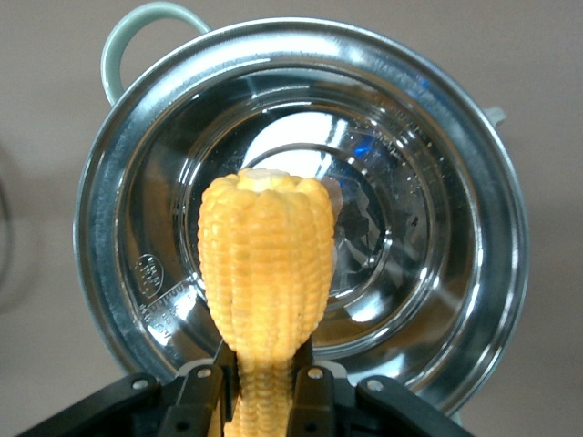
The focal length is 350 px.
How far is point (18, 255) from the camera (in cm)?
37.0
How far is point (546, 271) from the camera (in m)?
0.287
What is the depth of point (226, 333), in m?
0.135
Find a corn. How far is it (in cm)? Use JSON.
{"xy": [265, 264], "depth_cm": 12.5}
